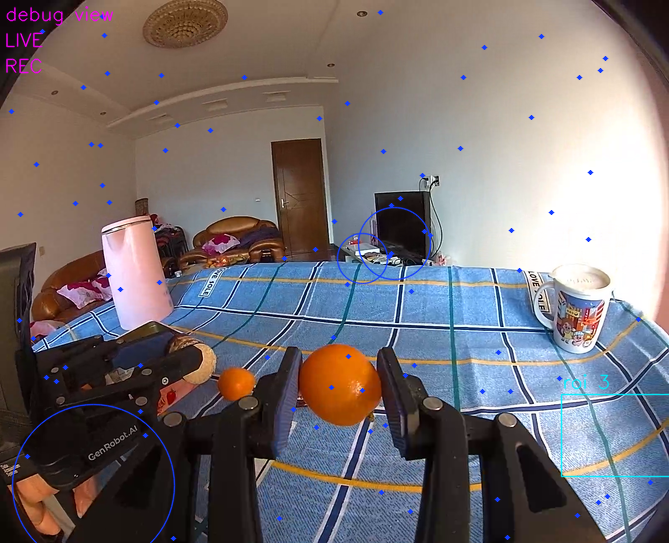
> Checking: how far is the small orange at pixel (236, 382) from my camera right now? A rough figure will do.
0.2 meters
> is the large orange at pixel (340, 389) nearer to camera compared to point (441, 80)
yes
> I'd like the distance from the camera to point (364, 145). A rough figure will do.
2.6 meters
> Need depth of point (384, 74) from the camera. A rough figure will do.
1.8 meters
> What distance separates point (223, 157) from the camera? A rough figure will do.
3.7 meters
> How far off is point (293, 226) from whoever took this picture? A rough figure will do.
4.4 meters
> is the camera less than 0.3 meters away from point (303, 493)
yes
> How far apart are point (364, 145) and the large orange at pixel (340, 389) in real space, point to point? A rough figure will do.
3.0 meters
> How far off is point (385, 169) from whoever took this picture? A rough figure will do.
2.2 meters
